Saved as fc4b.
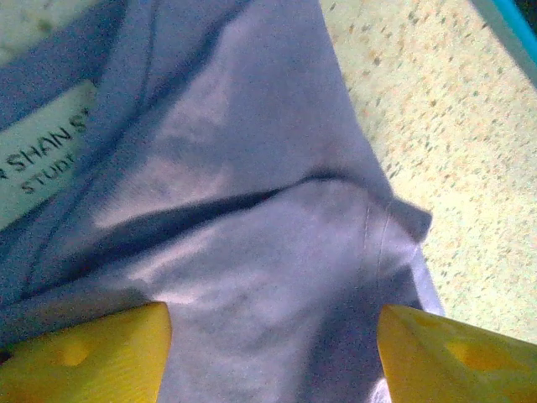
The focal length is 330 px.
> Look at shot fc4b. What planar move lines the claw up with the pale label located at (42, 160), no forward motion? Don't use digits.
Left: two inches, up: two inches.
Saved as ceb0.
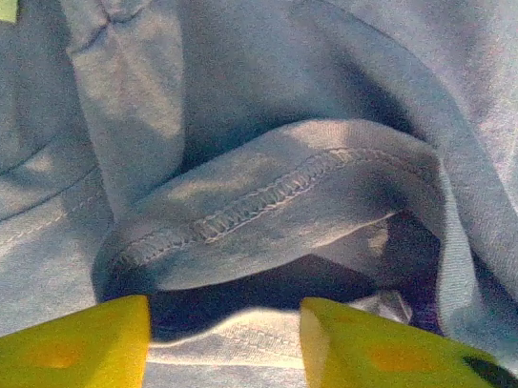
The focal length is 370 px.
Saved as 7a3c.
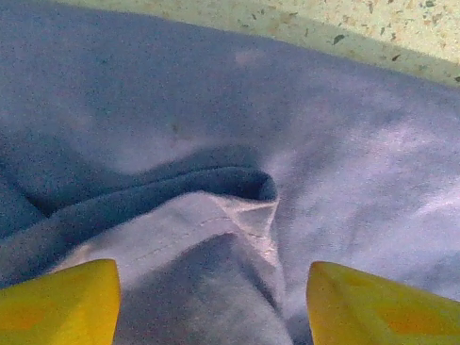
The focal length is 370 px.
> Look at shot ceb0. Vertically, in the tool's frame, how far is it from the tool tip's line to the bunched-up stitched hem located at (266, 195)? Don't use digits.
Up: one inch.
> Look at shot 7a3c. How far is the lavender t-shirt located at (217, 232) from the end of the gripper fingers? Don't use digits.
One inch.
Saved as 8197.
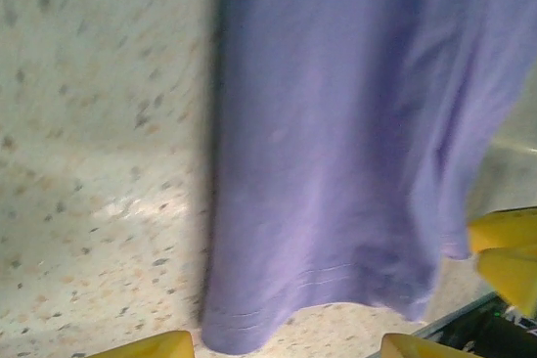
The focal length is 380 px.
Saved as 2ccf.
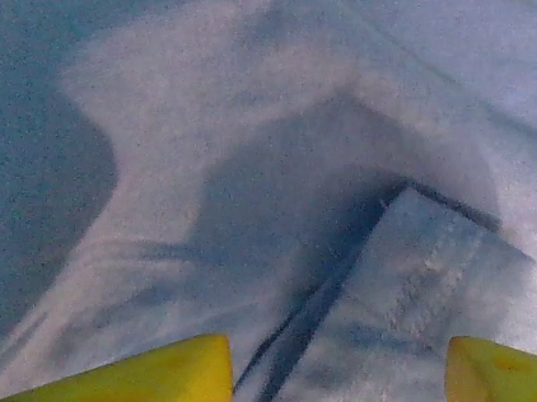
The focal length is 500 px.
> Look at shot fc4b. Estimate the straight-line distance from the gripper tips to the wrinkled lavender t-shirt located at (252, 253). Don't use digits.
One inch.
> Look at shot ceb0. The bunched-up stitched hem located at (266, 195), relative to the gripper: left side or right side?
Right.
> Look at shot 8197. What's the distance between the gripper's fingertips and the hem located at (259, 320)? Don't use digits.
Two inches.
